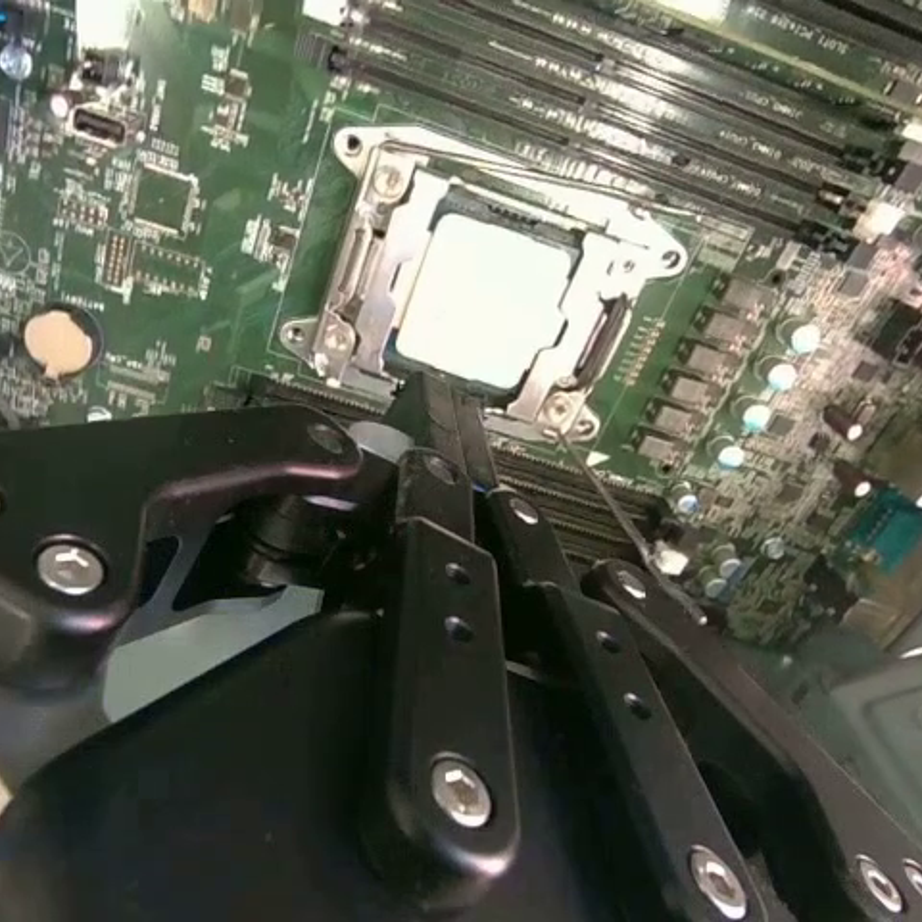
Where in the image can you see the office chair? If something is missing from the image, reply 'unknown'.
unknown
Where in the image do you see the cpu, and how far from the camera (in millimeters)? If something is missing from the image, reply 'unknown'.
<485, 302>, 215 millimeters
